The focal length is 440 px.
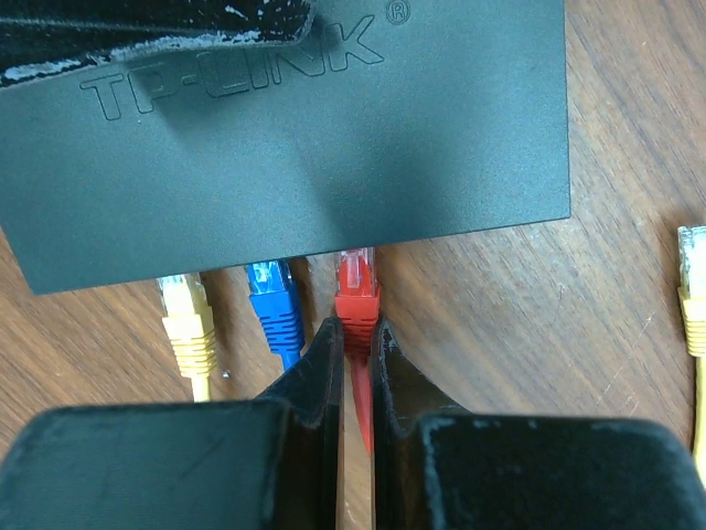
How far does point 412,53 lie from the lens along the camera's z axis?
0.320ft

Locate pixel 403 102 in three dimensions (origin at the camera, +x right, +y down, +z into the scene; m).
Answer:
(0.010, -0.040, 0.101)

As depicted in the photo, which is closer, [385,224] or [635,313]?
[385,224]

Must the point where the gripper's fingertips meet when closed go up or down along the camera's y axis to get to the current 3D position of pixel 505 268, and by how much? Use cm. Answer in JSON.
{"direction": "up", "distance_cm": 1.9}

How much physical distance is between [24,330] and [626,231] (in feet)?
0.720

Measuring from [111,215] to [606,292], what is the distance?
15.1cm

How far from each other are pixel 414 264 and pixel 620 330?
72mm

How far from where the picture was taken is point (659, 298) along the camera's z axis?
5.42 inches

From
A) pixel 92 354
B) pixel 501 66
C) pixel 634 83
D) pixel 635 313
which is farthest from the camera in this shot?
pixel 92 354

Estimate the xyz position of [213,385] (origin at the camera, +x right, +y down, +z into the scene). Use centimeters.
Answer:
(-5.8, 4.4, 16.8)

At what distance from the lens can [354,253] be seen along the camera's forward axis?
12.6cm

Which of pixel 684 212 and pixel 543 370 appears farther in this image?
pixel 543 370

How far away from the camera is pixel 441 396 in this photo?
83mm

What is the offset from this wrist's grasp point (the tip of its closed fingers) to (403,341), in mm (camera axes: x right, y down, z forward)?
(16, 7, 3)

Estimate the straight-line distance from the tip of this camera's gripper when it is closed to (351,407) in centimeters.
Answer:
3.5

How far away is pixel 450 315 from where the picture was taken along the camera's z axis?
14.7 centimetres

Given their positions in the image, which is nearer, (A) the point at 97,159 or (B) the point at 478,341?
(A) the point at 97,159

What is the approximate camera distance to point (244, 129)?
0.108 m

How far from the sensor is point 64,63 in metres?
0.069

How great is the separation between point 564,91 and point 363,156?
0.157 feet

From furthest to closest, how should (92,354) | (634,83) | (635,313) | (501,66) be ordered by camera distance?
1. (92,354)
2. (635,313)
3. (634,83)
4. (501,66)

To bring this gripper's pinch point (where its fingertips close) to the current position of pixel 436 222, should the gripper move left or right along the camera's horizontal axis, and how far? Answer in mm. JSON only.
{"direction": "right", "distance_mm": 20}

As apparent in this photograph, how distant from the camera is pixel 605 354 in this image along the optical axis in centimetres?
14.6

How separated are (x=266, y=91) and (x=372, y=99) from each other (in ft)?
0.085

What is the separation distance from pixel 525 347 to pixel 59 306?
0.172 metres

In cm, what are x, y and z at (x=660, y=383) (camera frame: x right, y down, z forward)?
(10.3, 3.8, 14.8)

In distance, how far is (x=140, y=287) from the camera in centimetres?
15.6
